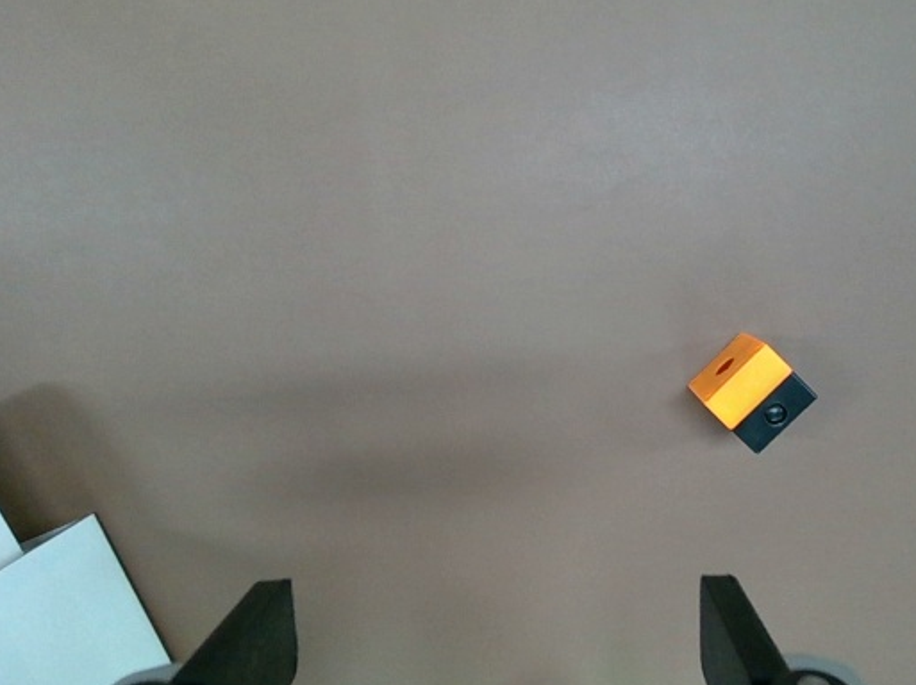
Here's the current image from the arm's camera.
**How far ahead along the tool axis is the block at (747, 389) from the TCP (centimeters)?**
approx. 40.4 centimeters

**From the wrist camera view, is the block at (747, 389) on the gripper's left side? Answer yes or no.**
no

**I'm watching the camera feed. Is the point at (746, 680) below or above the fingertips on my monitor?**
below

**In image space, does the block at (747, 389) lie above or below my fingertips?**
above

